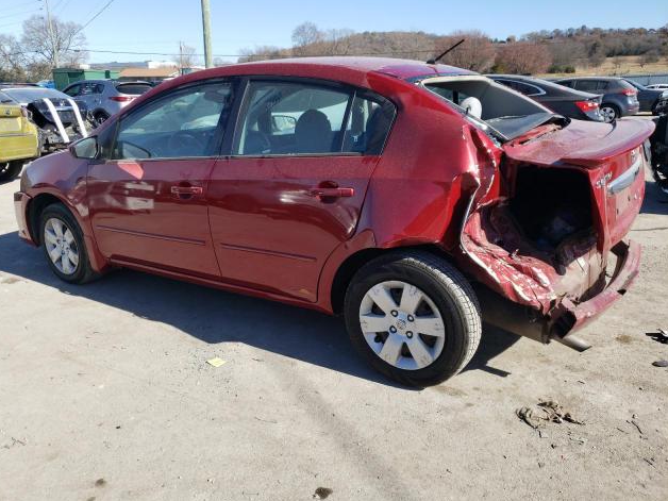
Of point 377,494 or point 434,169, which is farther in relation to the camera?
point 434,169

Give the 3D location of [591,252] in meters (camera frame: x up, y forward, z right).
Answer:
(-0.01, 3.29, 1.49)

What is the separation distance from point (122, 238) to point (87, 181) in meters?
0.53

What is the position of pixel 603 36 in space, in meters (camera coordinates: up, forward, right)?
(28.23, 75.35, 35.60)

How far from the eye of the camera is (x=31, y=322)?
4172 mm

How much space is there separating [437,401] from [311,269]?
1.03 m

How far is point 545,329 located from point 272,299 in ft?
5.44

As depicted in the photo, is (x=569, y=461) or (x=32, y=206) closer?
(x=569, y=461)

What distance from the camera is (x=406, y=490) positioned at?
2410 mm

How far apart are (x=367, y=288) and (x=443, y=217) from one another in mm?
586

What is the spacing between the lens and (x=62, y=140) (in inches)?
444

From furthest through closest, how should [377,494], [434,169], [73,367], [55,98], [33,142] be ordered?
[55,98] → [33,142] → [73,367] → [434,169] → [377,494]

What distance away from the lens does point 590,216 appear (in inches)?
133

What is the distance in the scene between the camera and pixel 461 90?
392cm

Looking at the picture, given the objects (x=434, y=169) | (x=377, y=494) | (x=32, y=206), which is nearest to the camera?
(x=377, y=494)

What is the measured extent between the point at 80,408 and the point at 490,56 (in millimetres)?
51447

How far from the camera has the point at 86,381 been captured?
335 cm

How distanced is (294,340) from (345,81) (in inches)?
66.3

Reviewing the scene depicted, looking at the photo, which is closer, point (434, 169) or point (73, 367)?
point (434, 169)

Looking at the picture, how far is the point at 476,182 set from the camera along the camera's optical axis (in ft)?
9.28

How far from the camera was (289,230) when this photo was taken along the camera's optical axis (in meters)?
3.35

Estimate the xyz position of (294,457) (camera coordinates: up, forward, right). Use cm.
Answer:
(-96, 264, -18)

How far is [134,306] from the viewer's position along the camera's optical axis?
174 inches
